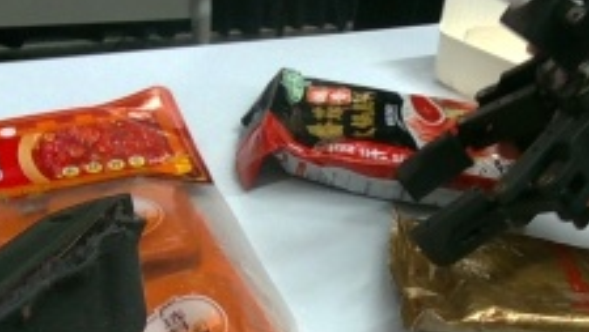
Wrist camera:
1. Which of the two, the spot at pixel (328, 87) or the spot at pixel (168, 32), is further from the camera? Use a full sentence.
Of the spot at pixel (328, 87) and the spot at pixel (168, 32), the one farther from the camera is the spot at pixel (168, 32).
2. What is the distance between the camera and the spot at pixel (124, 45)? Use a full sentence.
From the lens, the spot at pixel (124, 45) is about 2255 millimeters away.
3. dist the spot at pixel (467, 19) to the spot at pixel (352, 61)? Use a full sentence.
The estimated distance from the spot at pixel (352, 61) to the spot at pixel (467, 19) is 121 millimeters.
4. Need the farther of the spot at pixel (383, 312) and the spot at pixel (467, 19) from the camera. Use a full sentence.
Between the spot at pixel (383, 312) and the spot at pixel (467, 19), the object deeper in the scene is the spot at pixel (467, 19).
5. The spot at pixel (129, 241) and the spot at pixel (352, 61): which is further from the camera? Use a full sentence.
Of the spot at pixel (129, 241) and the spot at pixel (352, 61), the one farther from the camera is the spot at pixel (352, 61).
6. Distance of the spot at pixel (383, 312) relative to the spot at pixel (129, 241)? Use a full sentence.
A straight line from the spot at pixel (129, 241) to the spot at pixel (383, 312) would be 196 millimeters long.
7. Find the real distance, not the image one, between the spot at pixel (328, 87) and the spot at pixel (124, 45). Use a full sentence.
The direct distance between the spot at pixel (328, 87) and the spot at pixel (124, 45) works out to 1961 millimeters.
